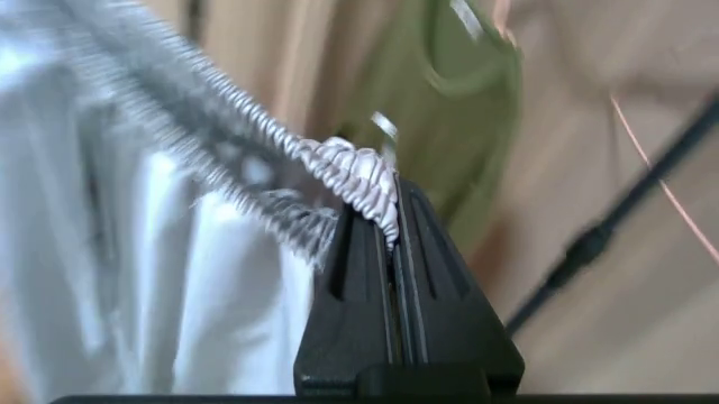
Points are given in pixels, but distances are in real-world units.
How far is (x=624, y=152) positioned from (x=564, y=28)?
19.9 centimetres

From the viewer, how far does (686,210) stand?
1.692 feet

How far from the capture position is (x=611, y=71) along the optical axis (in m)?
0.478

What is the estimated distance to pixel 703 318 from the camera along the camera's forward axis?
56.8 cm

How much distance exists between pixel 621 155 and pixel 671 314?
0.298 meters

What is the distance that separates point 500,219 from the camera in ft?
2.152

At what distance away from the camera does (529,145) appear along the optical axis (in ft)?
1.879

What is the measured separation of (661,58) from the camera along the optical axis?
449 mm

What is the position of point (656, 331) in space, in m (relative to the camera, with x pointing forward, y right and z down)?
(0.615, 0.519, 0.223)

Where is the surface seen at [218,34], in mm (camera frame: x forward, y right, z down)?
(758, -297, -361)

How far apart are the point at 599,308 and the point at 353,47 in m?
0.647

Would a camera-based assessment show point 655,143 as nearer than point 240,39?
Yes

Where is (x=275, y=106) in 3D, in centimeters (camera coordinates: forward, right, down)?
(78.0, -17.8, -21.2)

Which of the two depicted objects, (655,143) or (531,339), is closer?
(655,143)

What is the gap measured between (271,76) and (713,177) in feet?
2.440

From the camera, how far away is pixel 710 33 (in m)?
0.422

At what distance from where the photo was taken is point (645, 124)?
0.492 meters

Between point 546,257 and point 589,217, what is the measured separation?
108 millimetres

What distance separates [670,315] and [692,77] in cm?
38.9

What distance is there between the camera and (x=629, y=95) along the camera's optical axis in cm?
48.2

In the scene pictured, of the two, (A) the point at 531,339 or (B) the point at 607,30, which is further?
(A) the point at 531,339
